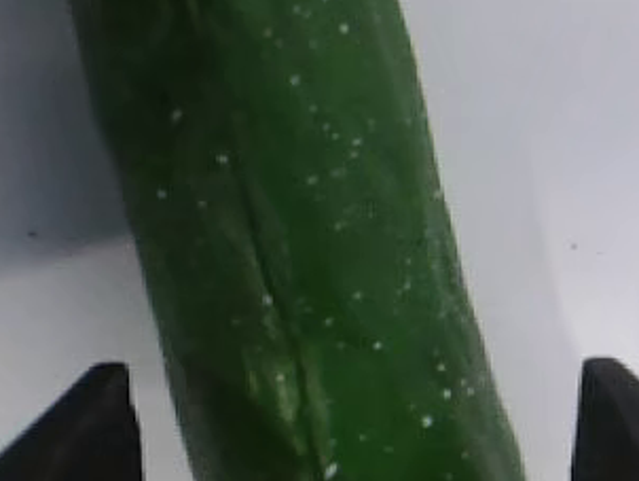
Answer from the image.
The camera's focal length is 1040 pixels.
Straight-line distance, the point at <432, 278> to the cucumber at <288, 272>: 2 cm.
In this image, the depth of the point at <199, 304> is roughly 12 cm.
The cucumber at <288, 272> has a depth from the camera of 11 cm.
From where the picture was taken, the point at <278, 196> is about 12 cm away.
